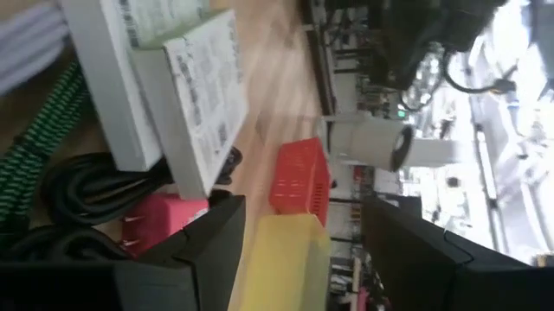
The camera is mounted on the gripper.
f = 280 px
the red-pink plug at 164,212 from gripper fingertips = 0.087 metres
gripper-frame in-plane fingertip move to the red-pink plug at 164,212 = left by 0.073 metres / down by 0.027 metres
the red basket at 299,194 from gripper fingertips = 0.261 metres
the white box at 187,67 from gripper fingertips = 0.085 metres
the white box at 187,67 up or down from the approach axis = up
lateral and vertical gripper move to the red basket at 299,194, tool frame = right by 0.016 metres / down by 0.120 metres
